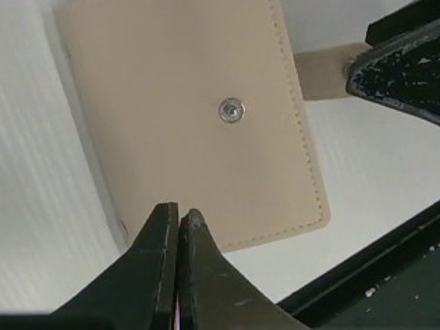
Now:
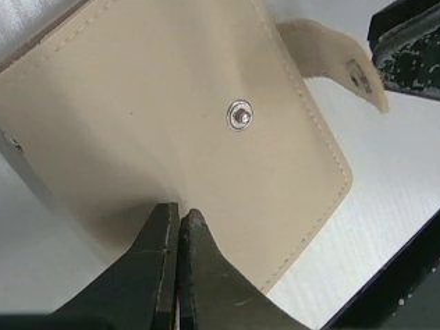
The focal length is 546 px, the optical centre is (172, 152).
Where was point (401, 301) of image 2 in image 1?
[431, 248]
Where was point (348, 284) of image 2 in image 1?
[386, 221]
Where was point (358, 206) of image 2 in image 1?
[398, 160]
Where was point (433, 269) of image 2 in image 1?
out of view
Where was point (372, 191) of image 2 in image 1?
[410, 151]
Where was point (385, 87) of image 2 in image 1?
moved
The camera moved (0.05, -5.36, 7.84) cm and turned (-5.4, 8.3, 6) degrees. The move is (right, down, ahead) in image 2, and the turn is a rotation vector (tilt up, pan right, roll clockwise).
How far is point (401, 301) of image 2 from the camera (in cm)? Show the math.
Same point in image 1: (431, 248)
Lens distortion: small
Corrected for the turn = (431, 248) rotated by (5.4, -8.3, -6) degrees = (343, 170)
Disparity in y = 170 - 301 = -131 px
Pixels from centre = 170 - 152 = 18 px
Depth = (focal length × move down - pixels from centre × move ahead) / disparity = (546 × (-5.36) - 18 × 7.84) / (-131) = (-2926.56 - 141.12) / (-131) = -3067.68 / (-131) = 23.4 cm
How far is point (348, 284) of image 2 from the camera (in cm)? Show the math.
Same point in image 1: (386, 221)
Lens distortion: small
Corrected for the turn = (386, 221) rotated by (5.4, -8.3, -6) degrees = (301, 150)
Disparity in y = 150 - 284 = -134 px
Pixels from centre = 150 - 152 = -2 px
Depth = (focal length × move down - pixels from centre × move ahead) / disparity = (546 × (-5.36) - (-2) × 7.84) / (-134) = (-2926.56 - (-15.68)) / (-134) = -2910.88 / (-134) = 21.7 cm
